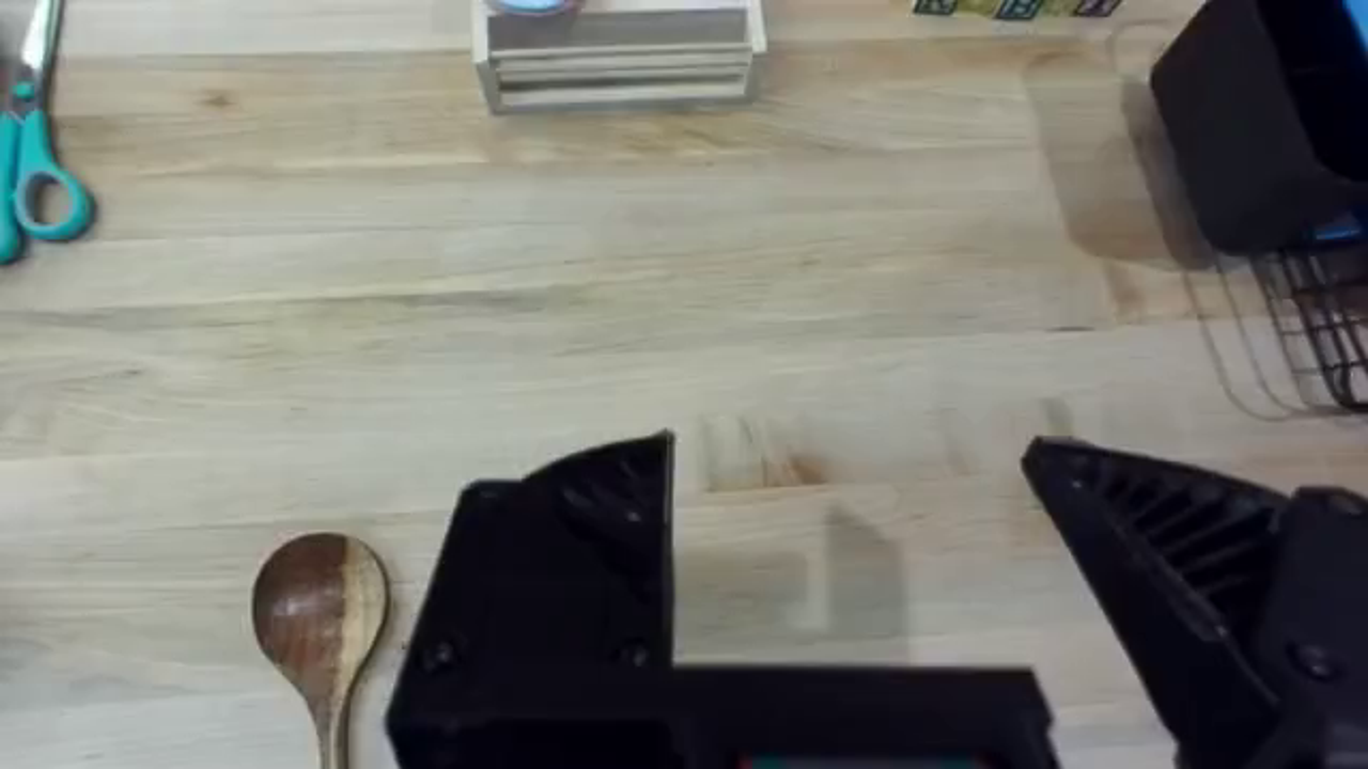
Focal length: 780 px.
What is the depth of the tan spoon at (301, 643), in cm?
41.7
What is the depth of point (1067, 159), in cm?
54.6
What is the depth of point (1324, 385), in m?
0.510
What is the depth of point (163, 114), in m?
0.518
